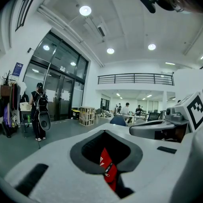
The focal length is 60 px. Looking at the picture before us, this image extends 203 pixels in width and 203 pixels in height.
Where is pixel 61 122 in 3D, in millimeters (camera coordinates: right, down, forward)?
(-1962, 1032, 2536)

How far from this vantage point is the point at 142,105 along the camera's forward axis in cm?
574.1

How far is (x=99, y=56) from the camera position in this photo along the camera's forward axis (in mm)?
4483

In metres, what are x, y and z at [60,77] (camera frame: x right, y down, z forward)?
(-2.138, -1.223, 2.668)

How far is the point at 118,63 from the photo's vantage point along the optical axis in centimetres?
461.1

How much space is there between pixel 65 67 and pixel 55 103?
6.724 feet

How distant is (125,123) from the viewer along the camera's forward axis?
1.423 meters

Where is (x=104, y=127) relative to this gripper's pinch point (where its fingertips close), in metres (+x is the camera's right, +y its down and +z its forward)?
(0.044, 0.386, 0.853)

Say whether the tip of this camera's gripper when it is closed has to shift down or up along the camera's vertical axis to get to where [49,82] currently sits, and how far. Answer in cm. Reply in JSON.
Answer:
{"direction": "up", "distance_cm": 94.9}

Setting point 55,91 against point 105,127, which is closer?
point 105,127

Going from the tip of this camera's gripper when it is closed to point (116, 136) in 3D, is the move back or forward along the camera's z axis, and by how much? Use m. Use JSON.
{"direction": "back", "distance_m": 0.030}

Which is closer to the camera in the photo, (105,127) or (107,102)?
(105,127)

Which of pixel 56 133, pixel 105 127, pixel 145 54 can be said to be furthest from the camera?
pixel 145 54

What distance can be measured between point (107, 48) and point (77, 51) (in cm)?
216.2

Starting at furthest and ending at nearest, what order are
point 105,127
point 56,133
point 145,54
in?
point 145,54 → point 56,133 → point 105,127

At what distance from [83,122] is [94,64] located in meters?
4.589

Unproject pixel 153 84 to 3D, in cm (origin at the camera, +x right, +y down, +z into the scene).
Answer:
(356.6, -119.7, 326.8)

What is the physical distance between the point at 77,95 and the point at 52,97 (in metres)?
1.674

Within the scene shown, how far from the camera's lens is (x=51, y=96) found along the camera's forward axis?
2.356 meters

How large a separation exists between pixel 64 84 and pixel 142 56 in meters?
5.866

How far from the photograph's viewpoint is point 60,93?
2.760 meters

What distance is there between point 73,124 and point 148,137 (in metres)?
3.104

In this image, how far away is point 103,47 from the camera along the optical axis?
3.557m

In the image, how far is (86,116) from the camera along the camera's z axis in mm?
2716

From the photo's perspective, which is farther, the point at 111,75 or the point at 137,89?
the point at 111,75

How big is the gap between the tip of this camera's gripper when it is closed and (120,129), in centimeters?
94.4

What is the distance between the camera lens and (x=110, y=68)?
16.037 feet
